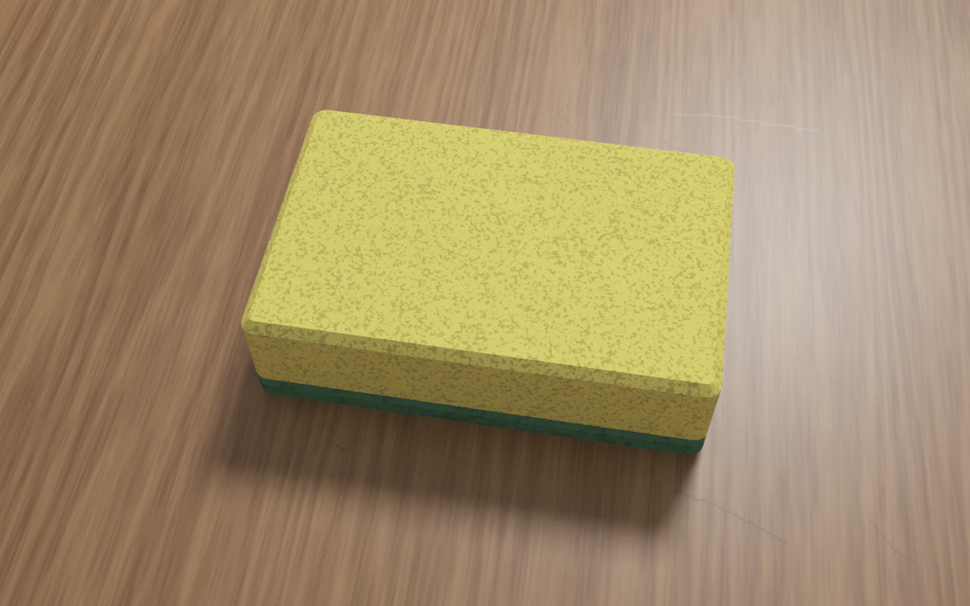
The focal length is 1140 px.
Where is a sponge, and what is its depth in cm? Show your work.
Pixel: (499, 281)
Endpoints: (268, 242), (726, 309)
Apparent size = sqrt((726 - 268)^2 + (309 - 242)^2) = 463 px
Real size ≈ 10.1 cm
Depth = focal length * real size / apparent size = 1140 * 10.1 / 463 = 24.9 cm
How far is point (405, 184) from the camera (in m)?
0.26
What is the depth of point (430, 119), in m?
0.31
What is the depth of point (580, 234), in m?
0.25
